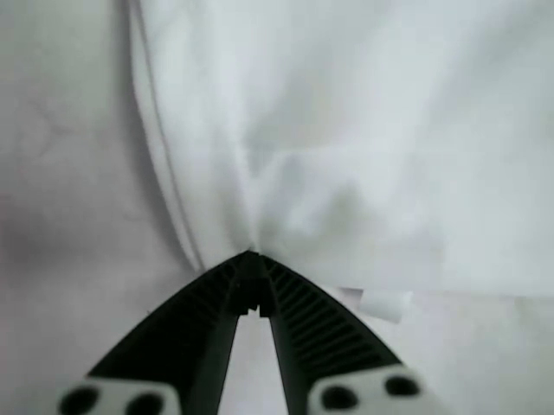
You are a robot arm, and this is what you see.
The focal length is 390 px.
How far away does the point at 416,320 sit from the point where this was shot? Report lengths in m. Use a full sentence.

Relative to the camera, the point at 416,320 sits at a depth of 0.129 m.

What is the depth value of the shirt @ 346,156? Report lengths in m. Use a full sentence.

In camera coordinates, the shirt @ 346,156 has a depth of 0.115 m.

Give the depth of the point at 287,24 relative to the camera. Report lengths in m. Use a full sentence.

Relative to the camera, the point at 287,24 sits at a depth of 0.105 m.

Find the distance between the point at 248,273 and the camera. Report lengths in m. Use a full sentence.

Looking through the camera, the point at 248,273 is about 0.114 m away.

From where this photo was taken, how far away is the point at 157,97? Report lengths in m. Use a full sentence.

The picture puts the point at 157,97 at a depth of 0.111 m.

What depth does the camera see the point at 331,118 at? Report lengths in m. Use a full sentence.

Seen from the camera, the point at 331,118 lies at a depth of 0.112 m.

Depth of the point at 126,66 from the viewer? Report lengths in m. Use a full sentence.

The camera's distance to the point at 126,66 comes out to 0.109 m.

